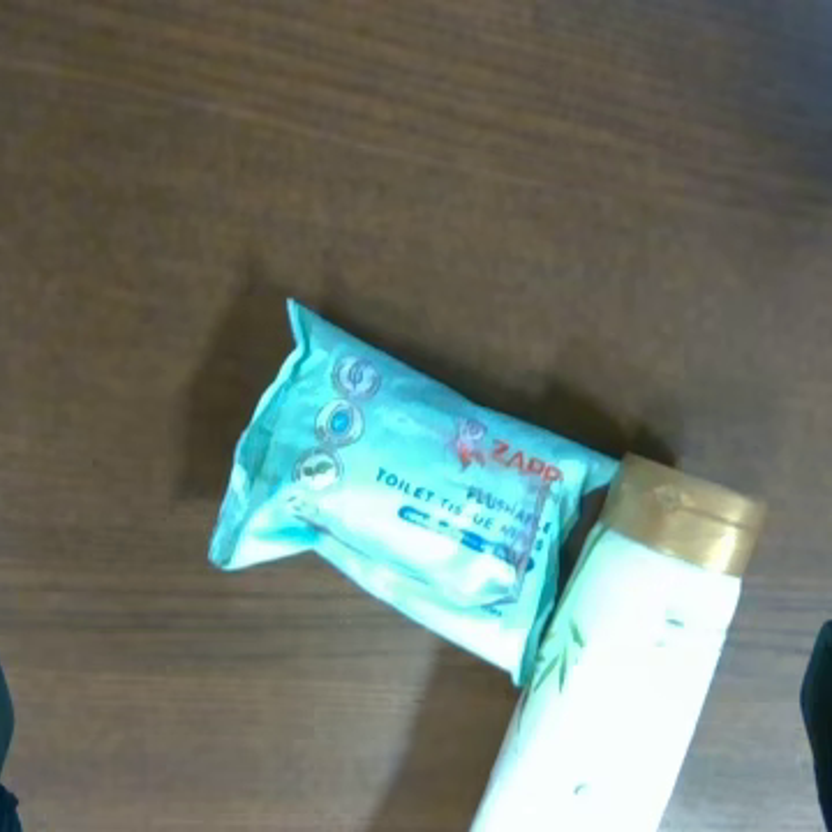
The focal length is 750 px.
Prompt: If every pixel's y is replaced by the image height minus y, which side of the packet at (x=391, y=477) does the gold cap at (x=669, y=509) land on, right or left?
[A] left
[B] right
Response: [B] right

Prompt: Splitting the photo down the middle, which half would be safe to throw away if the gold cap at (x=669, y=509) is needed, left or right?
[A] left
[B] right
Response: [A] left

